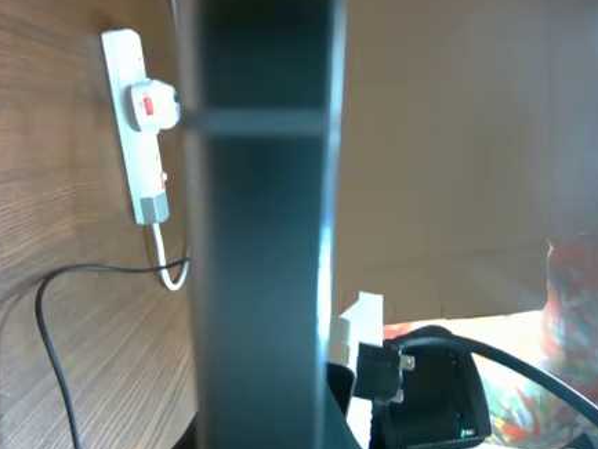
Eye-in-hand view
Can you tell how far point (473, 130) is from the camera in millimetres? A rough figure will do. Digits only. 846
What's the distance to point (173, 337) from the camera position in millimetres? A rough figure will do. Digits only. 558
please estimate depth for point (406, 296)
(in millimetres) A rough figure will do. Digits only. 945
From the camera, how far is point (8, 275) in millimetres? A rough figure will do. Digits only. 273
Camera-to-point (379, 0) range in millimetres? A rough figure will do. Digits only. 782
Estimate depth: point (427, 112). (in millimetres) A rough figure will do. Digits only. 834
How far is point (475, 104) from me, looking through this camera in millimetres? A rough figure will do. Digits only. 832
